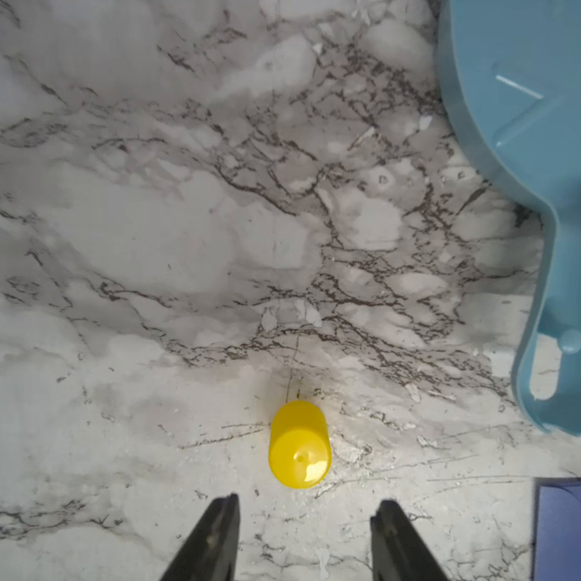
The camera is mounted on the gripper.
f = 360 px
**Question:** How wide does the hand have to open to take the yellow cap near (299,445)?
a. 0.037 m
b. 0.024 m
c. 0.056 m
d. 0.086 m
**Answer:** b. 0.024 m

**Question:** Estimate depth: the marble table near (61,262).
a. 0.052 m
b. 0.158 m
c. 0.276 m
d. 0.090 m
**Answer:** b. 0.158 m

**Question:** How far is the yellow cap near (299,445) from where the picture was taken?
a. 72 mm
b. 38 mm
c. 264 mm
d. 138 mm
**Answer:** d. 138 mm

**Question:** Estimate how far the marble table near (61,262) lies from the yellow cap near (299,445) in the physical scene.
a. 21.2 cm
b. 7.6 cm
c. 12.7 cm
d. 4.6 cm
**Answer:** c. 12.7 cm

